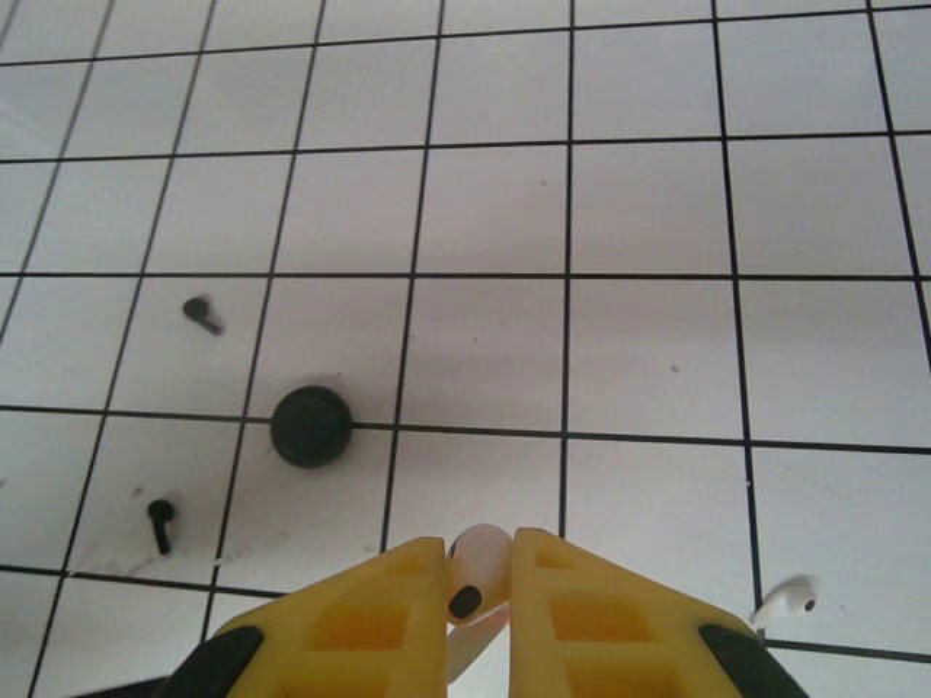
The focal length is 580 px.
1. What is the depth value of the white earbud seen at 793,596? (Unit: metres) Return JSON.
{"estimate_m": 0.287}
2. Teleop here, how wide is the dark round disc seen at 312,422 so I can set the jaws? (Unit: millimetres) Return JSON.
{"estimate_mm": 48}
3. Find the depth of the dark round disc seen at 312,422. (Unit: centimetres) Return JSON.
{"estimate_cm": 33.4}
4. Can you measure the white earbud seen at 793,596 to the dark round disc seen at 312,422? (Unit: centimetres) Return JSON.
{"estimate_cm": 27.2}
